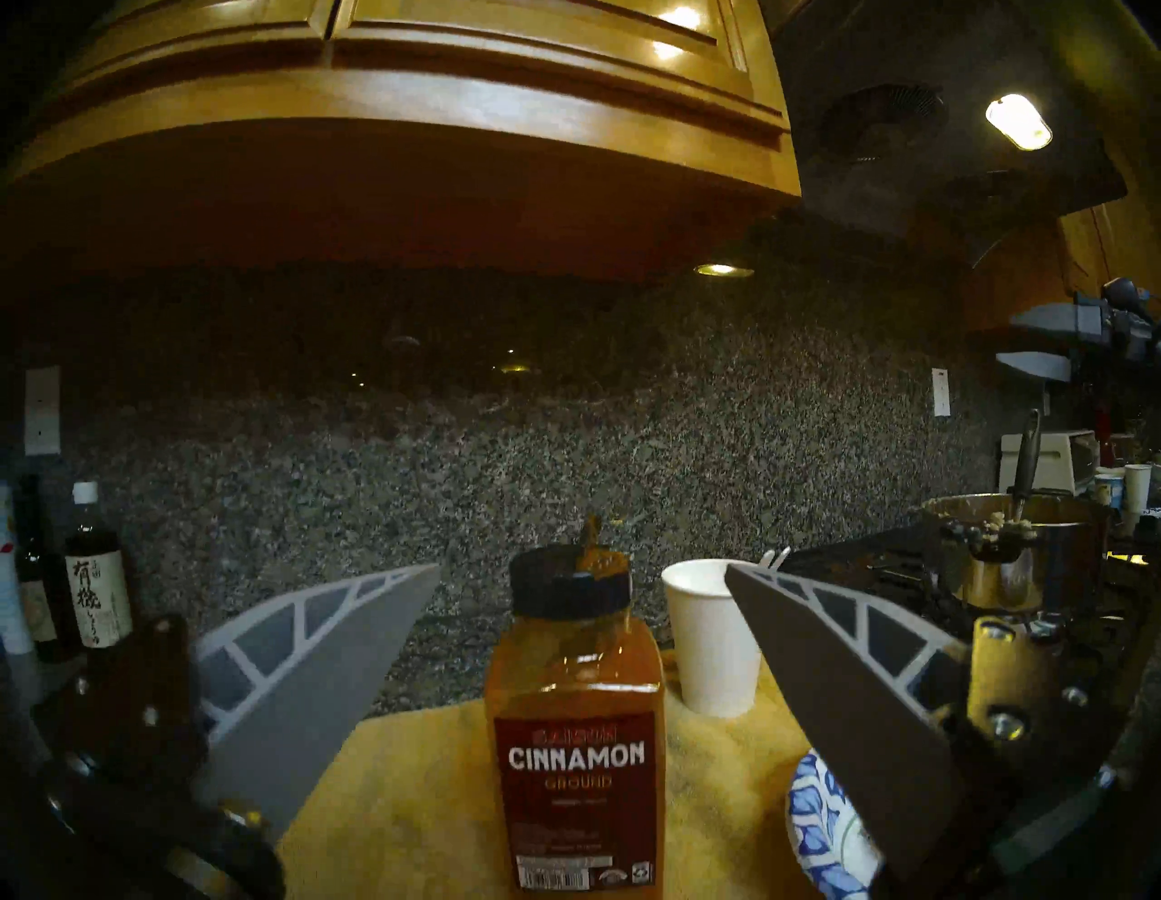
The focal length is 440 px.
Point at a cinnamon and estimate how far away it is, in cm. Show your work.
Location: (576, 717)
Endpoints: (485, 708), (664, 708)
Apparent span = 664 − 485 = 179 px
Real span ≈ 7.0 cm
Distance from the camera = focal length × real span / apparent span = 440 × 7.0 / 179 = 17.2 cm
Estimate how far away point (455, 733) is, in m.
0.315
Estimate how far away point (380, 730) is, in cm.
31.8
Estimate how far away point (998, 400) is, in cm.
104.5
